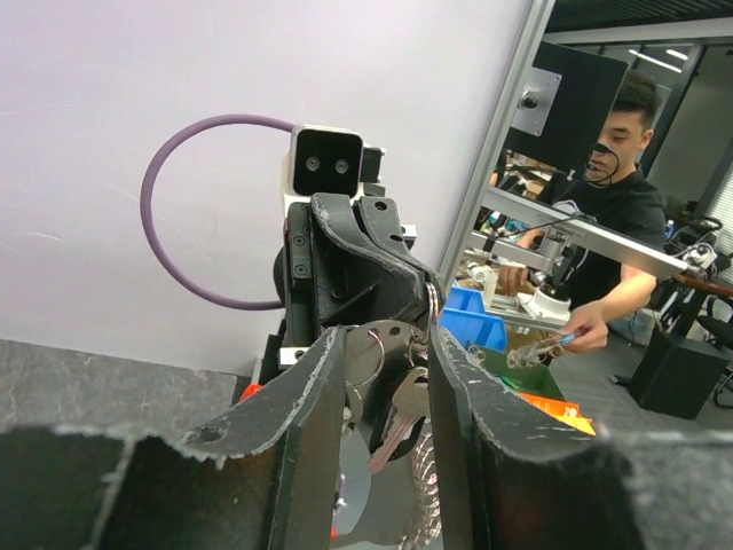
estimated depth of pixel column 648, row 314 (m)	3.8
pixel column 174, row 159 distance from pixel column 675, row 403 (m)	3.1
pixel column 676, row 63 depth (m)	4.6
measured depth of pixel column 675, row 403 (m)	2.8
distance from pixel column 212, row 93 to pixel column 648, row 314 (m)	4.0
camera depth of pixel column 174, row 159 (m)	0.8
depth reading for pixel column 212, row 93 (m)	0.7
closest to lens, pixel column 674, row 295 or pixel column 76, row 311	pixel column 76, row 311
